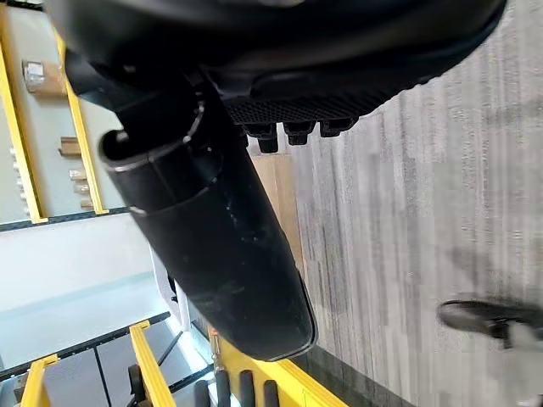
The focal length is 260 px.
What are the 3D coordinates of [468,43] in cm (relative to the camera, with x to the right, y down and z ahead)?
(5.0, -4.2, 6.3)

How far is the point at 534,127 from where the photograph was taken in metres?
0.44

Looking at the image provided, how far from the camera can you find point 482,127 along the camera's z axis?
0.50m

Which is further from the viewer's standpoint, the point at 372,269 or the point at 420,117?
the point at 372,269

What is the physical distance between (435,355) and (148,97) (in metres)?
0.85

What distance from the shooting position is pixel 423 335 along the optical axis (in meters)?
0.67

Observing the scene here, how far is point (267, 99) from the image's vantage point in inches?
2.81

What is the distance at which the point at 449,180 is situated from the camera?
22.21 inches

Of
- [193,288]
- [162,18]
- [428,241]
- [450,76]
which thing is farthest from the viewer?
[428,241]

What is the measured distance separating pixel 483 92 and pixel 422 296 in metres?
0.48

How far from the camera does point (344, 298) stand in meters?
0.87

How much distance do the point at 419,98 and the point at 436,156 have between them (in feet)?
0.46

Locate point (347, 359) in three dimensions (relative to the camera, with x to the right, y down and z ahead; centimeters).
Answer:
(27.5, 52.7, 89.5)

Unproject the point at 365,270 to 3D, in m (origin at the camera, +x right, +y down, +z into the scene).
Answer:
(0.296, 0.184, 0.786)

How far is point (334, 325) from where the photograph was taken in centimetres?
92.0

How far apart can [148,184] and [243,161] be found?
25mm

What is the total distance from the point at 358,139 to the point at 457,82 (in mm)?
255

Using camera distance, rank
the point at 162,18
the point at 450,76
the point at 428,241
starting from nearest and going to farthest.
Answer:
the point at 162,18
the point at 450,76
the point at 428,241

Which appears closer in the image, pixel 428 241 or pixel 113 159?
pixel 113 159

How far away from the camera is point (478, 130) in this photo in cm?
50.8

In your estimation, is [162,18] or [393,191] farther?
[393,191]

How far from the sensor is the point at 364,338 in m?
0.83
